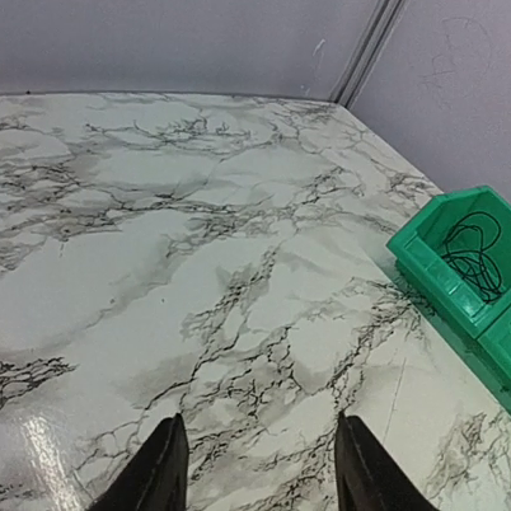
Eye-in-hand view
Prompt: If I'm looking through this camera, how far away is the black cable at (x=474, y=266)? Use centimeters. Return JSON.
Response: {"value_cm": 45.0}

